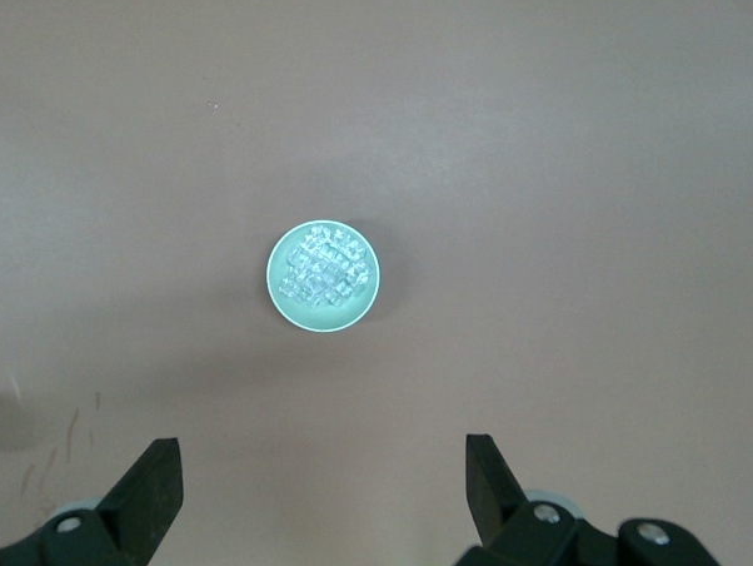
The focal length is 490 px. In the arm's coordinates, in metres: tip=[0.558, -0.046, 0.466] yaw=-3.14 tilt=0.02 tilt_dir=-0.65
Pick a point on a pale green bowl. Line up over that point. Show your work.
Pale green bowl: at (323, 319)
Going straight down, the gripper lands at: (348, 279)
Gap right in the image ≈ -0.031 m
Gap up in the image ≈ -0.048 m
Image right, in the arm's axes = (cos(yaw), sin(yaw)) = (cos(-3.14), sin(-3.14)) = (-1.000, -0.002)
Image up, in the arm's axes = (-sin(yaw), cos(yaw)) = (0.002, -1.000)
Move = gap right × image right + gap up × image up = -0.031 × (-1.000, -0.002) + (-0.048) × (0.002, -1.000) = (0.031, 0.048) m
Goal = tip + move = (0.558, -0.046) + (0.031, 0.048) = (0.589, 0.002) m
Length of the move = √(0.031² + 0.048²) = 0.057 m
Lined up before moving (within 0.02 m)? 0.057 ≥ 0.02, so no
